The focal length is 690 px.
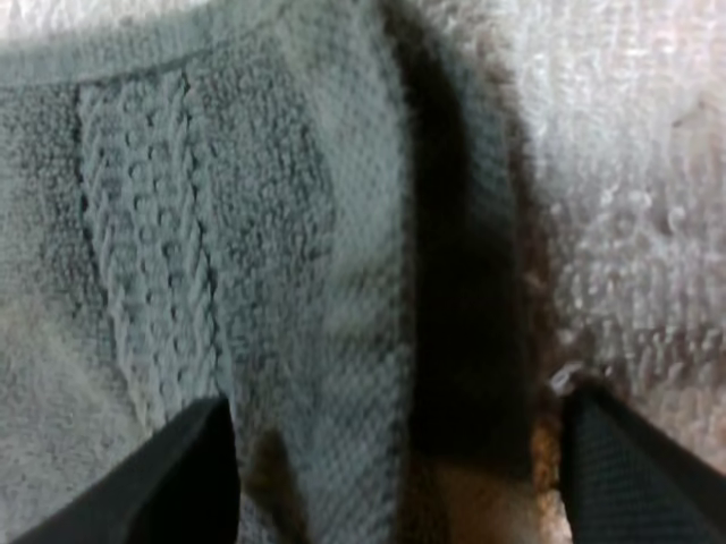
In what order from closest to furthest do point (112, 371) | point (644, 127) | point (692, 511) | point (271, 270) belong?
point (692, 511) < point (644, 127) < point (271, 270) < point (112, 371)

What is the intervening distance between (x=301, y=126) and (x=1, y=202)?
7.8cm

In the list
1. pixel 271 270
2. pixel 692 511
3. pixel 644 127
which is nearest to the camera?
pixel 692 511

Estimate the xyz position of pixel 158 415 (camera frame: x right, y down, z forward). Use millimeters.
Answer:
(-46, 29, 149)

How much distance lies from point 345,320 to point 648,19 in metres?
0.062

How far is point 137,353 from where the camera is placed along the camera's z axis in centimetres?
14.7

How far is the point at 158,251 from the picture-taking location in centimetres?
13.7

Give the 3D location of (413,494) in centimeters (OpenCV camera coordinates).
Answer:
(0.7, 3.5, 11.6)

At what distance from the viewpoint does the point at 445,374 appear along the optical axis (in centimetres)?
11.3

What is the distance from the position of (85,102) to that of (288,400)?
2.93 inches

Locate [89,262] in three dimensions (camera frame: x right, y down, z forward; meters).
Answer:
(-0.060, -0.004, 0.147)

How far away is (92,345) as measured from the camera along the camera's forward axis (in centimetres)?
15.2

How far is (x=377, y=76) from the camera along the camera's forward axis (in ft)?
0.358

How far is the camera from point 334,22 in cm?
11.2

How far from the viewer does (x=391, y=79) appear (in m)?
0.108

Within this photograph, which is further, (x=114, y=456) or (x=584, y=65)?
(x=114, y=456)

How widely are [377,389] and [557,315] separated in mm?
31

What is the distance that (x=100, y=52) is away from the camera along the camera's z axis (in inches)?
5.51

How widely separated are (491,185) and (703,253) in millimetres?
31

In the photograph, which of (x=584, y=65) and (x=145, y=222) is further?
(x=145, y=222)

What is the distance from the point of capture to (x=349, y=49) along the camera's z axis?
0.111m

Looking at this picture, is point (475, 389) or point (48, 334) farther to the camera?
point (48, 334)

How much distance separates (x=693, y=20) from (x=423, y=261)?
0.050 m
